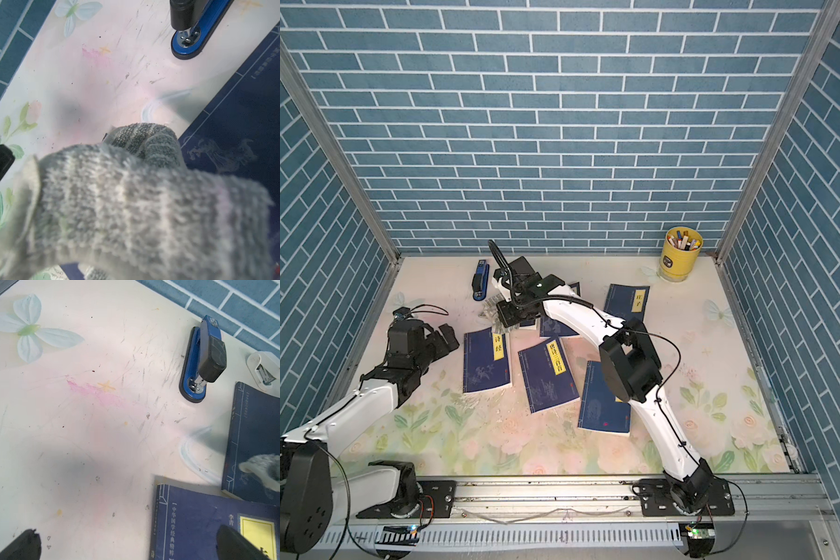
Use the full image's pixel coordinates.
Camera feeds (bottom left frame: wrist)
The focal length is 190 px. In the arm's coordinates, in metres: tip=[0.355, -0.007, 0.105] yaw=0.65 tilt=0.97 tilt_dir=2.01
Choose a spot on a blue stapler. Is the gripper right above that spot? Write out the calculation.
Blue stapler: pixel (205, 359)
Where the gripper would land: (98, 528)
Offset right in the picture ≈ 0.116 m
Offset up in the picture ≈ 0.178 m
Picture right, in the arm's axes = (cos(yaw), sin(yaw)) = (cos(0.65), sin(0.65)) = (0.796, 0.605)
Picture up, in the arm's axes = (-sin(yaw), cos(yaw)) = (-0.605, 0.796)
Move = offset right × picture right + offset up × picture up = 0.116 × (0.796, 0.605) + 0.178 × (-0.605, 0.796) = (-0.015, 0.212) m
Target = tip + move = (0.355, -0.007) + (-0.015, 0.212) = (0.340, 0.205) m
Distance to move = √((-0.015)² + 0.212²) = 0.213 m
Lined up (within 0.02 m)? 0.213 ≥ 0.02, so no
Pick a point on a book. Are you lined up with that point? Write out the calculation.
Book: pixel (271, 437)
Where the gripper would land: (98, 528)
Offset right in the picture ≈ 0.239 m
Offset up in the picture ≈ 0.107 m
Picture right, in the arm's axes = (cos(yaw), sin(yaw)) = (cos(0.65), sin(0.65)) = (0.796, 0.605)
Picture up, in the arm's axes = (-sin(yaw), cos(yaw)) = (-0.605, 0.796)
Move = offset right × picture right + offset up × picture up = 0.239 × (0.796, 0.605) + 0.107 × (-0.605, 0.796) = (0.126, 0.230) m
Target = tip + move = (0.355, -0.007) + (0.126, 0.230) = (0.481, 0.223) m
Distance to move = √(0.126² + 0.230²) = 0.262 m
Lined up (within 0.02 m)? 0.262 ≥ 0.02, so no
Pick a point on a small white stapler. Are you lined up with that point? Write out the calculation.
Small white stapler: pixel (265, 367)
Where the gripper would land: (98, 528)
Offset right in the picture ≈ 0.265 m
Offset up in the picture ≈ 0.227 m
Picture right, in the arm's axes = (cos(yaw), sin(yaw)) = (cos(0.65), sin(0.65)) = (0.796, 0.605)
Picture up, in the arm's axes = (-sin(yaw), cos(yaw)) = (-0.605, 0.796)
Move = offset right × picture right + offset up × picture up = 0.265 × (0.796, 0.605) + 0.227 × (-0.605, 0.796) = (0.074, 0.341) m
Target = tip + move = (0.355, -0.007) + (0.074, 0.341) = (0.429, 0.334) m
Distance to move = √(0.074² + 0.341²) = 0.349 m
Lined up (within 0.02 m)? 0.349 ≥ 0.02, so no
